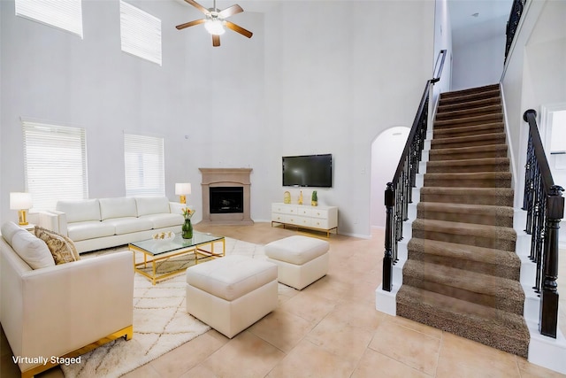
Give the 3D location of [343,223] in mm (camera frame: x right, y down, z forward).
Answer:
(1305, 743, 5484)

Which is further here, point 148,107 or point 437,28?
point 148,107

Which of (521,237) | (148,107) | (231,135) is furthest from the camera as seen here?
(231,135)

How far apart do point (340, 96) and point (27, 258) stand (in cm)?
535

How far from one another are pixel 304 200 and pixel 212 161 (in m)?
2.57

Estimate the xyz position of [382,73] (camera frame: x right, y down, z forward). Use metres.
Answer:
(1.92, -2.21, 4.90)

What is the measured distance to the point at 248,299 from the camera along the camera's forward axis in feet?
6.81

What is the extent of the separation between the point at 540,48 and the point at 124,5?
697cm

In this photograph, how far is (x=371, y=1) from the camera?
4914 mm

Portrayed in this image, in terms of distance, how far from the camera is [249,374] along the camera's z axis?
63.6 inches

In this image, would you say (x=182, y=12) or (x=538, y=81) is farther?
(x=182, y=12)

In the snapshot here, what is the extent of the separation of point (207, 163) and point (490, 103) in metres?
5.95

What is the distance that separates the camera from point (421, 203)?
9.75 feet

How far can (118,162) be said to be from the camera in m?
5.16

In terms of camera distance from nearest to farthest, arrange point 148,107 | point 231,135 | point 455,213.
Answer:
point 455,213, point 148,107, point 231,135

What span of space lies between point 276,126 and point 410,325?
5.29m

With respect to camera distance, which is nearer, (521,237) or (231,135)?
(521,237)

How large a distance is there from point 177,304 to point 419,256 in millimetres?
2448

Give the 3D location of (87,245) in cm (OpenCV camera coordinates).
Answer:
(-297, 86, 388)

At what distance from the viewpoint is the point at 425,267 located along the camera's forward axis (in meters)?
2.44

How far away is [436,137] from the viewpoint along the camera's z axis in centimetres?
411

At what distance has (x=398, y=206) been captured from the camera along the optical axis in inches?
105

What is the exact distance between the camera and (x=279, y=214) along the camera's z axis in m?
6.01
